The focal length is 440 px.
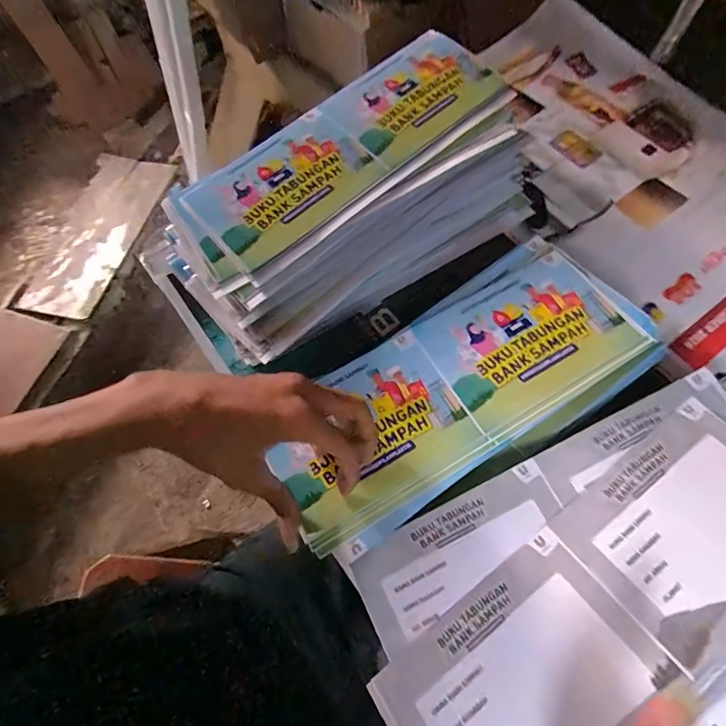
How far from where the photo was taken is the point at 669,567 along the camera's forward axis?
28.2 cm

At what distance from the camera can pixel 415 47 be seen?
0.431 metres

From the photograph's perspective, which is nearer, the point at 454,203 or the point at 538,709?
the point at 538,709

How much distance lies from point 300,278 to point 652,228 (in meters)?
0.366

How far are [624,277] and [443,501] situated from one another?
0.963ft

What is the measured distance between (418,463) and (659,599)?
0.170 metres

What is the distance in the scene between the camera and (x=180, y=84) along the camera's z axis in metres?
1.036

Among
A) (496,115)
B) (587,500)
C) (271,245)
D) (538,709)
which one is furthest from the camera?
(496,115)

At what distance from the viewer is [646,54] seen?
0.518 meters

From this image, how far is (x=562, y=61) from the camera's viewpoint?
54.6cm

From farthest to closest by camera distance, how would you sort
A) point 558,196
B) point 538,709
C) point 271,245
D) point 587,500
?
1. point 558,196
2. point 271,245
3. point 587,500
4. point 538,709

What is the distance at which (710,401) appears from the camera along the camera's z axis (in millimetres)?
333

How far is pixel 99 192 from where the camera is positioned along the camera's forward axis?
1406 millimetres

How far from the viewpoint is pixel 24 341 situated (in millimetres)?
1173

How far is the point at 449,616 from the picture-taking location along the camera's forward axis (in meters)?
0.291

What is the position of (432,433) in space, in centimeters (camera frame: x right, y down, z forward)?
(5.4, 5.4, 33.9)

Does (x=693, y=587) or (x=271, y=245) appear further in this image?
(x=271, y=245)

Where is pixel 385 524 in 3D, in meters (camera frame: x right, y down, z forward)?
(0.016, 0.116, 0.315)

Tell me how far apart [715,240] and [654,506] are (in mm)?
298

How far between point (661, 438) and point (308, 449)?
26.4 cm

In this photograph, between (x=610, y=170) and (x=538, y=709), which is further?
(x=610, y=170)

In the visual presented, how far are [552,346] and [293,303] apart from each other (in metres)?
0.215

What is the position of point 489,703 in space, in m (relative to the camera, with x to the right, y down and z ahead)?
(0.075, 0.203, 0.263)
